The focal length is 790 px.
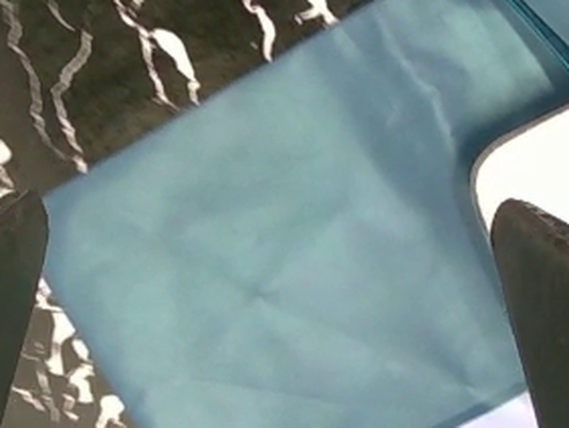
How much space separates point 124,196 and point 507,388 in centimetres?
20.5

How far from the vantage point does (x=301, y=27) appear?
356 mm

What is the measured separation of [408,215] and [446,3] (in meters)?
0.099

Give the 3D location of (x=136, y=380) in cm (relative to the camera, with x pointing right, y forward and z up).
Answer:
(-7.3, 39.6, -8.0)

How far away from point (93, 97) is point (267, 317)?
13.3 centimetres

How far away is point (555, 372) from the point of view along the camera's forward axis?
12.4 cm

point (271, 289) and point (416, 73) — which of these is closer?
point (416, 73)

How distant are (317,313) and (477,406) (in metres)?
0.089

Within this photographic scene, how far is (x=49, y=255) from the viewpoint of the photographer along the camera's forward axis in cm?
38.3

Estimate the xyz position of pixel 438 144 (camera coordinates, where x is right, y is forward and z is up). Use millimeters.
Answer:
(71, 363, 33)

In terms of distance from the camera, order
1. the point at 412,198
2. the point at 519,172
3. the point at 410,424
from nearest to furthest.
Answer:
the point at 519,172 → the point at 412,198 → the point at 410,424

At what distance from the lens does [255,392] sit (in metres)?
0.395

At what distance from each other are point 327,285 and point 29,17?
190 millimetres

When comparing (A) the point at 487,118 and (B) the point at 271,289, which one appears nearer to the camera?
(A) the point at 487,118

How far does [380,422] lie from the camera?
1.299 feet

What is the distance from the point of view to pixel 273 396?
39.5cm

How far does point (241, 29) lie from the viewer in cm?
35.8

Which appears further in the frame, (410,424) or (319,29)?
(410,424)

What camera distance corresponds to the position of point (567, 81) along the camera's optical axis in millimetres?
354

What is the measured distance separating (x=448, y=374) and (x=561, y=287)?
28.0cm

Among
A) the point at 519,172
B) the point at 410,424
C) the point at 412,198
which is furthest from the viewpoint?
the point at 410,424

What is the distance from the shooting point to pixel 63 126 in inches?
14.61

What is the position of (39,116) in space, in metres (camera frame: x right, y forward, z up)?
(-0.117, 0.370, 0.047)
